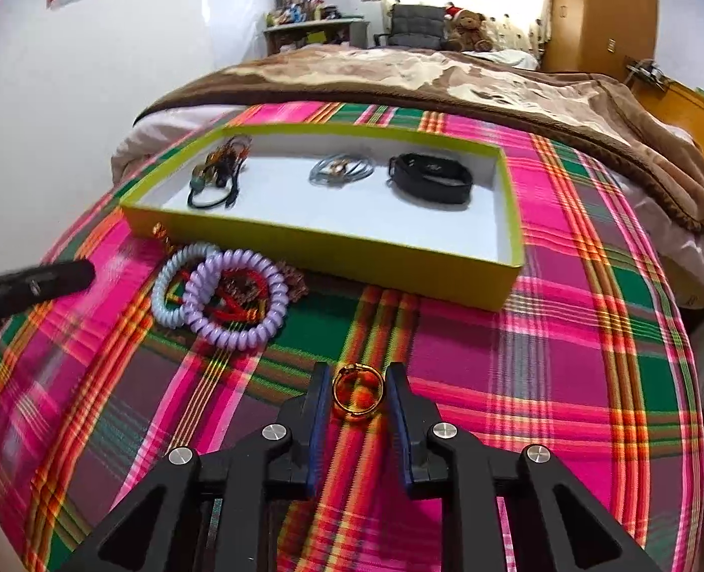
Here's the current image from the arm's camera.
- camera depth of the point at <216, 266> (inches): 5.8
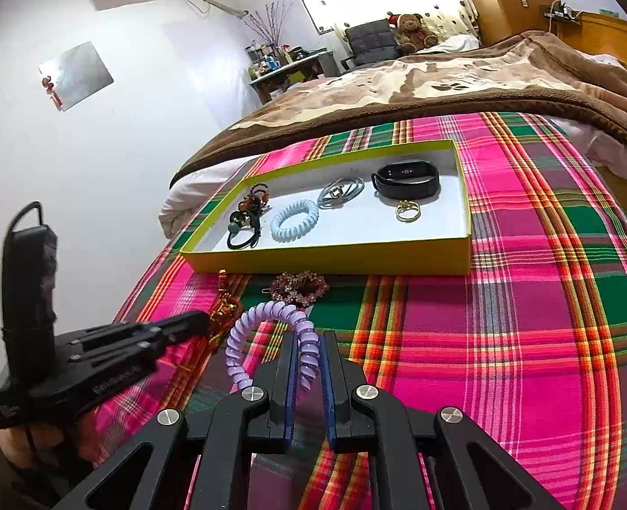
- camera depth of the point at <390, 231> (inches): 8.6
